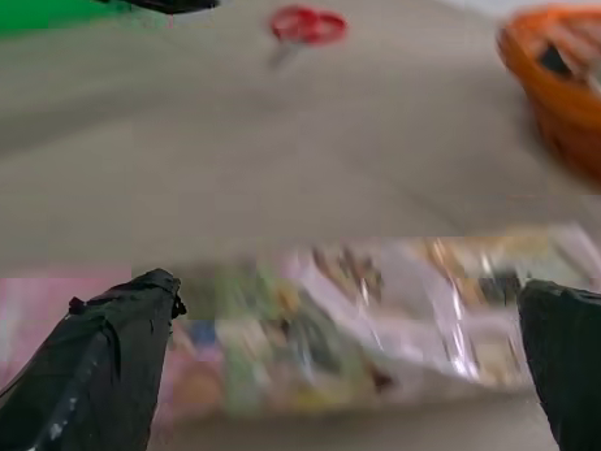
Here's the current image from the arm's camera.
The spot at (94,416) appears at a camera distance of 6 cm.
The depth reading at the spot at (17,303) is 19 cm.
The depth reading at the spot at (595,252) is 22 cm.
